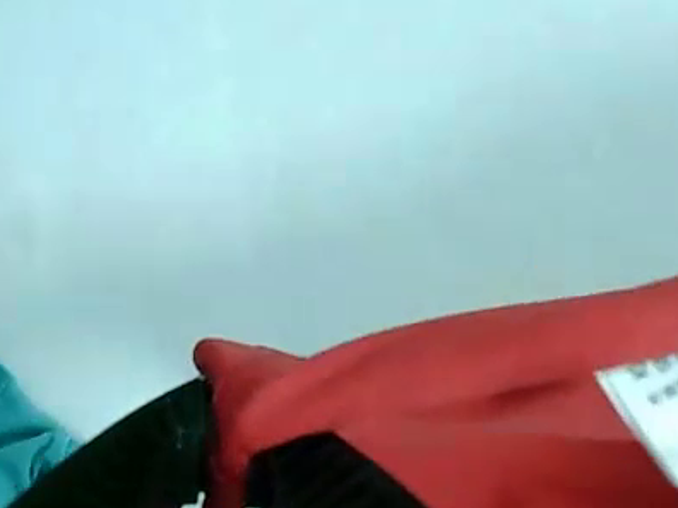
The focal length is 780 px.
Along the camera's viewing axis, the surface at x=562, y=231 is 29.6 cm out.
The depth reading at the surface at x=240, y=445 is 12.0 cm.
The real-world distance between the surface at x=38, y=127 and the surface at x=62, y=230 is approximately 4.8 cm.
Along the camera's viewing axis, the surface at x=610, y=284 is 29.1 cm out.
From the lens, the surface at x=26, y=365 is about 30.0 cm away.
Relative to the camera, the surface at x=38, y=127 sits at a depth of 32.3 cm.
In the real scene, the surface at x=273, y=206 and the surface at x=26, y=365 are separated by 11.8 cm, point to point.
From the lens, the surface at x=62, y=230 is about 31.2 cm away.
